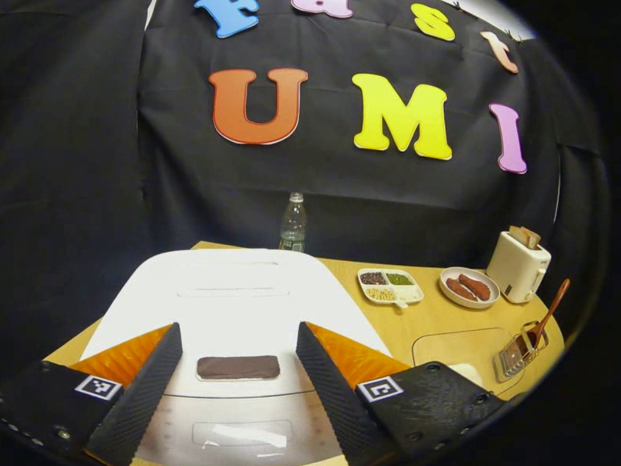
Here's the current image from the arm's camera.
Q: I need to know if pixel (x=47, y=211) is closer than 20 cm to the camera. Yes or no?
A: no
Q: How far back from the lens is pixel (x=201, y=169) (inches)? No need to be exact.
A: 28 in or so.
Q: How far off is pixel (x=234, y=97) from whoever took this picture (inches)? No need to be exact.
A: 26 in or so.
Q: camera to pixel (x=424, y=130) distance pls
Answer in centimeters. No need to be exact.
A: The camera is 71 cm from pixel (x=424, y=130).
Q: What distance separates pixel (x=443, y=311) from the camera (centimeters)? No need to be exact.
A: Its depth is about 50 cm.
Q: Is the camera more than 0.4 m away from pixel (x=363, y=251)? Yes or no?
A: yes
